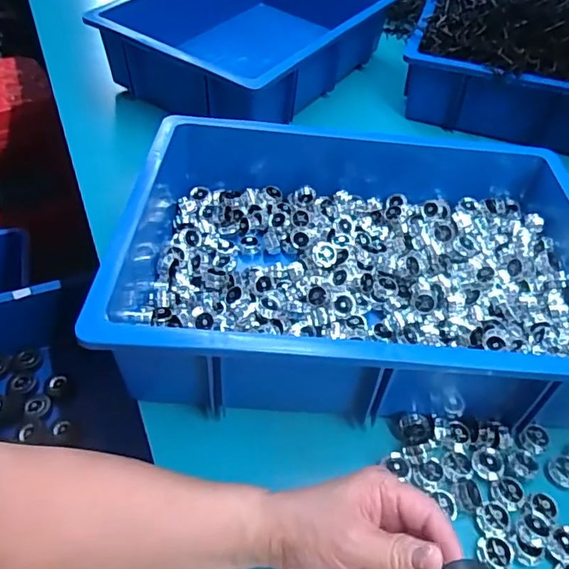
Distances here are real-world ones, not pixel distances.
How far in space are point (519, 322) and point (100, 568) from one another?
395mm

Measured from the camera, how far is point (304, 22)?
104.2 cm

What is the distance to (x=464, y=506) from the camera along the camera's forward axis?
0.414 m

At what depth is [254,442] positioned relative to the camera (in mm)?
469

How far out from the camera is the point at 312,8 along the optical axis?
1058 millimetres

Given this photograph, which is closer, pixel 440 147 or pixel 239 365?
pixel 239 365

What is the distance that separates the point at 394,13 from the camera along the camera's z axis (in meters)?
1.076

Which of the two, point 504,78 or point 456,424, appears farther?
point 504,78

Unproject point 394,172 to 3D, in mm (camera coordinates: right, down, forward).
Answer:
(136, -140, 636)

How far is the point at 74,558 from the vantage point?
0.347 meters

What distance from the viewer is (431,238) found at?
568 mm

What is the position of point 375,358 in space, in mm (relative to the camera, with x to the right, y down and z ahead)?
(65, 51, 376)

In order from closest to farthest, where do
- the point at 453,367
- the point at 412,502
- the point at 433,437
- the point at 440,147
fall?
the point at 412,502, the point at 453,367, the point at 433,437, the point at 440,147

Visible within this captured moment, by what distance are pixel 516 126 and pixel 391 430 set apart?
0.558 metres

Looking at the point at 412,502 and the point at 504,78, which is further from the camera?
the point at 504,78

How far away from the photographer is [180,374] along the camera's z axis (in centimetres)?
45.4

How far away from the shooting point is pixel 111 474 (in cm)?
36.6

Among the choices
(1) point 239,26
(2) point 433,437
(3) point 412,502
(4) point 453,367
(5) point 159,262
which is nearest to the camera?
(3) point 412,502

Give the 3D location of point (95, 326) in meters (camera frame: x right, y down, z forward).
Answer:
(-0.134, 0.029, 0.384)

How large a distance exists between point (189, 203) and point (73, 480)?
0.322 meters

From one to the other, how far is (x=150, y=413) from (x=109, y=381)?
0.411 m

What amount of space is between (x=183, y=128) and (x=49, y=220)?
125.0cm

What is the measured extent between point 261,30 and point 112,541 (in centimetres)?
95.2
